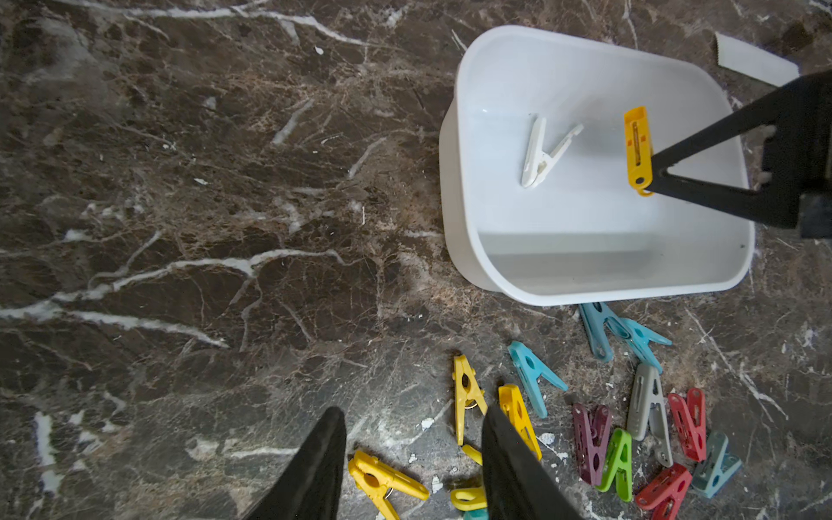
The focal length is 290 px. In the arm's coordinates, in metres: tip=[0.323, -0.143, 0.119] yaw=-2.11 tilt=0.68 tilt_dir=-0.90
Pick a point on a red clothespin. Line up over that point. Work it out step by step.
Red clothespin: at (689, 412)
Spot straight below the gripper: (368, 364)
Gap right in the image ≈ 0.282 m
Gap up in the image ≈ -0.049 m
Image right, in the arm's axes = (cos(yaw), sin(yaw)) = (cos(-2.11), sin(-2.11)) = (-0.513, -0.858)
Image up, in the arm's axes = (-sin(yaw), cos(yaw)) = (0.858, -0.513)
Move = gap right · image right + gap up · image up = 0.282 · (-0.513, -0.858) + (-0.049) · (0.858, -0.513) = (-0.187, -0.217) m
Target = tip + move = (0.323, -0.143) + (-0.187, -0.217) = (0.136, -0.360) m
Distance to move = √((-0.187)² + (-0.217)²) = 0.286 m
Lined up to begin with (within 0.02 m)? 0.286 ≥ 0.02, so no
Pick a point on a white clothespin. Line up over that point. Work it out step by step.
White clothespin: at (541, 161)
Spot straight below the gripper: (368, 364)
Gap right in the image ≈ 0.135 m
Gap up in the image ≈ 0.147 m
Image right, in the arm's axes = (cos(yaw), sin(yaw)) = (cos(-2.11), sin(-2.11)) = (-0.513, -0.858)
Image up, in the arm's axes = (-sin(yaw), cos(yaw)) = (0.858, -0.513)
Move = gap right · image right + gap up · image up = 0.135 · (-0.513, -0.858) + 0.147 · (0.858, -0.513) = (0.057, -0.191) m
Target = tip + move = (0.323, -0.143) + (0.057, -0.191) = (0.380, -0.334) m
Distance to move = √(0.057² + (-0.191)²) = 0.199 m
Lined up to begin with (within 0.02 m)? 0.199 ≥ 0.02, so no
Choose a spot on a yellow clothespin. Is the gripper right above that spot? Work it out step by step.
Yellow clothespin: at (377, 477)
Spot straight below the gripper: (368, 364)
Gap right in the image ≈ 0.006 m
Gap up in the image ≈ -0.062 m
Image right, in the arm's axes = (cos(yaw), sin(yaw)) = (cos(-2.11), sin(-2.11)) = (-0.513, -0.858)
Image up, in the arm's axes = (-sin(yaw), cos(yaw)) = (0.858, -0.513)
Move = gap right · image right + gap up · image up = 0.006 · (-0.513, -0.858) + (-0.062) · (0.858, -0.513) = (-0.056, 0.027) m
Target = tip + move = (0.323, -0.143) + (-0.056, 0.027) = (0.267, -0.116) m
Distance to move = √((-0.056)² + 0.027²) = 0.062 m
Lined up (within 0.02 m)? 0.062 ≥ 0.02, so no
